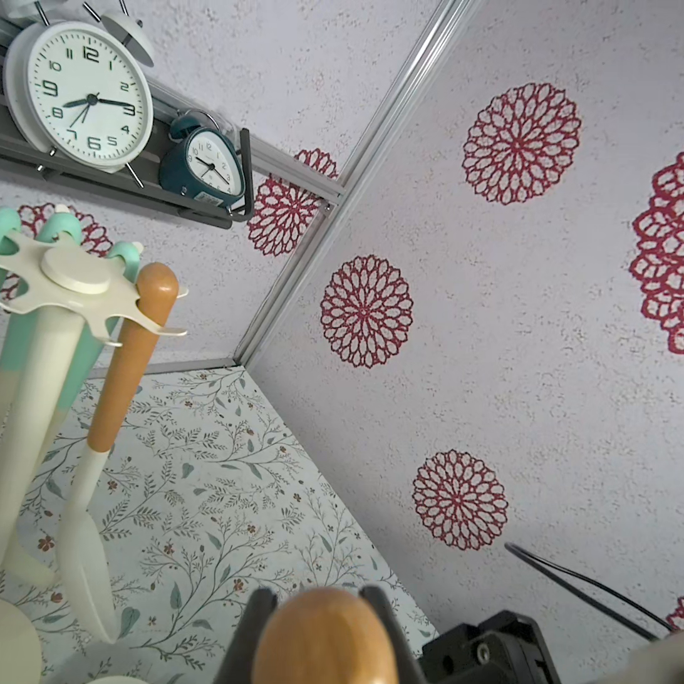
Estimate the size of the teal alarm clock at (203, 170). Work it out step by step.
True size ≈ 9.6 cm
Edge pixels: (196, 200), (216, 121)
Size in pixels = √((216 - 196)² + (200 - 121)²) = 81 px
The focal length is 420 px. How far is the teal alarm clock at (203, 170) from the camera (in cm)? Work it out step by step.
Depth = focal length · true size / size in pixels = 420 · 9.6 / 81 = 49.8 cm
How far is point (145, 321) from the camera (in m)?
0.20
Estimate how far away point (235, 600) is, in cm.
55.3
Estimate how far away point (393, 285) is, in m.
0.80
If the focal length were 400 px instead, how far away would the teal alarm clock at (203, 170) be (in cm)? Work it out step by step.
Depth = focal length · true size / size in pixels = 400 · 9.6 / 81 = 47.4 cm
